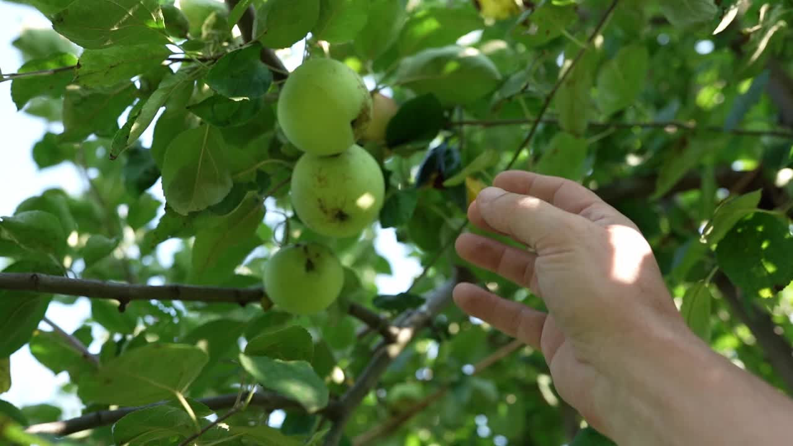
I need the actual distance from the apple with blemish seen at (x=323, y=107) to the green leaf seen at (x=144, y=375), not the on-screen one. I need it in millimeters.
about 223 millimeters
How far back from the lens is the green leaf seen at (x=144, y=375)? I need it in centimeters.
about 59.7 centimeters
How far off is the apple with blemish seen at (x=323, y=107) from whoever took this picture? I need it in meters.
about 0.716 meters
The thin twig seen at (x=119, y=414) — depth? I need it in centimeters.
about 70.4 centimeters
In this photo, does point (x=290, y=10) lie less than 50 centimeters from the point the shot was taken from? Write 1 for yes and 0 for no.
0
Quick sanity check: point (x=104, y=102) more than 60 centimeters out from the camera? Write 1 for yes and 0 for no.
1
